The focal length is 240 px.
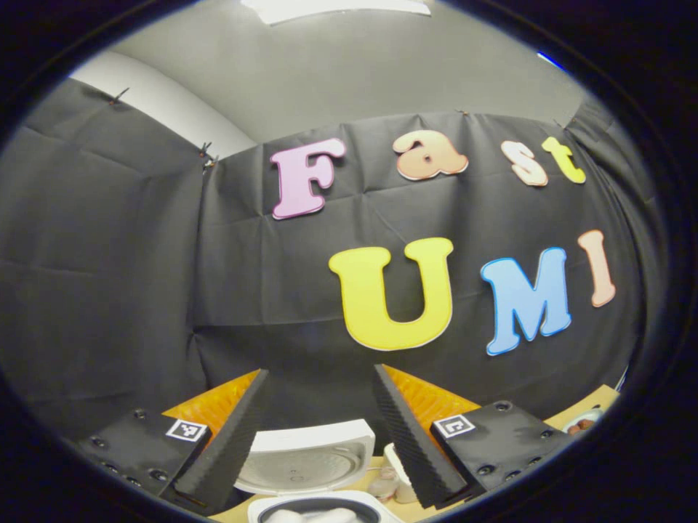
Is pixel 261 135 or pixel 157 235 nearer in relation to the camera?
pixel 157 235

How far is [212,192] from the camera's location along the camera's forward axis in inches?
34.53

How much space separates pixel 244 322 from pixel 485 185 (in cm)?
101.9

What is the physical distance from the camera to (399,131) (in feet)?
2.737

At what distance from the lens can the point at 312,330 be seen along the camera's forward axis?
0.674 metres

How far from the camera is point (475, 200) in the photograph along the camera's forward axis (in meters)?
0.701

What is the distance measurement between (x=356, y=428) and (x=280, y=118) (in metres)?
2.795

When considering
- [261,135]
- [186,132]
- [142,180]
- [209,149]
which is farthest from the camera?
[261,135]

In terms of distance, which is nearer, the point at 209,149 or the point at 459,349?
the point at 459,349

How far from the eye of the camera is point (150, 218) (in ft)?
1.965

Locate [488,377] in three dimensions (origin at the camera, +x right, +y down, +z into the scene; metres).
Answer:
(0.471, 0.416, 0.565)

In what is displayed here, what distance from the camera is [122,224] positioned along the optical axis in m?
0.479

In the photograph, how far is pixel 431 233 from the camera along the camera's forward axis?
702 millimetres

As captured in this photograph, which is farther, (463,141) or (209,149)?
(209,149)

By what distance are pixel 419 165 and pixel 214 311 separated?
0.971 metres

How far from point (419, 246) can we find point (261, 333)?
595mm

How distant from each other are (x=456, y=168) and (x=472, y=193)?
0.413 feet

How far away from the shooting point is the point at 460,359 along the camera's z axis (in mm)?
597

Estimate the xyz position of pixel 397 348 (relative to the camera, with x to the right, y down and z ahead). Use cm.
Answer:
(14.9, 28.7, 62.9)

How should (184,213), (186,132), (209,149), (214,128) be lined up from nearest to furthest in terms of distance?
1. (184,213)
2. (209,149)
3. (186,132)
4. (214,128)

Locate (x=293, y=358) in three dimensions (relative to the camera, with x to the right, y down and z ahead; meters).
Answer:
(-0.168, 0.349, 0.658)

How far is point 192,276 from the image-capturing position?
750 mm

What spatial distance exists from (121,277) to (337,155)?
36.78 inches
